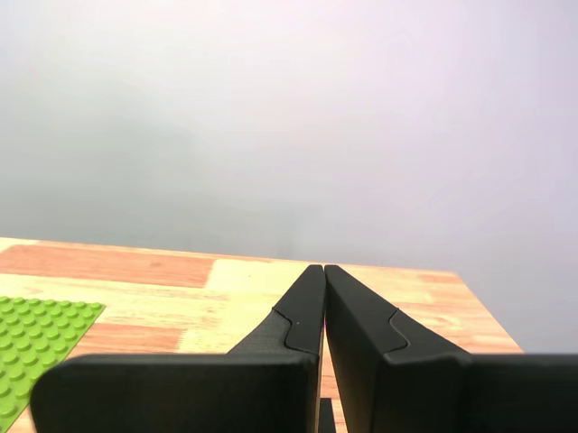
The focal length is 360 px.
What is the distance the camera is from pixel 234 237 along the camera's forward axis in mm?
1071

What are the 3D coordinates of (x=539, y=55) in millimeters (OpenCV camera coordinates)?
(618, -408, 893)

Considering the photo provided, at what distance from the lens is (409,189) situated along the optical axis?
1.02 metres

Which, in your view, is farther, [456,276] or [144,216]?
[144,216]

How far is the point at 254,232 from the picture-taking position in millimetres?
1065

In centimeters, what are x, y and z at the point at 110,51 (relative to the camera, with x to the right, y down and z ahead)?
(-46.7, -41.7, 89.4)

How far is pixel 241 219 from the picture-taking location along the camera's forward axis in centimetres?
105.2

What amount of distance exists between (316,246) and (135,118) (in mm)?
622

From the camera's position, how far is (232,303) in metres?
0.42

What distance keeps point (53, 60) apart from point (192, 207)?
1.661ft

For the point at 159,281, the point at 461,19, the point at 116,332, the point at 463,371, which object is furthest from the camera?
the point at 461,19

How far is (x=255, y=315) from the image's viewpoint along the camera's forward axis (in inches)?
15.83

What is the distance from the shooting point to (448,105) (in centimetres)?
93.8

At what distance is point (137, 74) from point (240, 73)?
266mm

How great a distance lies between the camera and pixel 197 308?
1.323ft

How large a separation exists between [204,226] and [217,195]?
107 mm

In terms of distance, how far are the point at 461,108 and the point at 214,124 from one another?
66.1 centimetres

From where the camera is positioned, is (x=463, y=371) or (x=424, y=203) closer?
(x=463, y=371)

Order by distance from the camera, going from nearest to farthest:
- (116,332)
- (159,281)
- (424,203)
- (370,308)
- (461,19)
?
(370,308) < (116,332) < (159,281) < (461,19) < (424,203)

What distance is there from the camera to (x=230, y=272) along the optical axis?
482mm

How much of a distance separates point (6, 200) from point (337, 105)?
98.0 cm

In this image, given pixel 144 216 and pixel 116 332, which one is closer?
pixel 116 332

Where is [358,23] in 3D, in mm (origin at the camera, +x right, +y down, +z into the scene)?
(156, -479, 875)
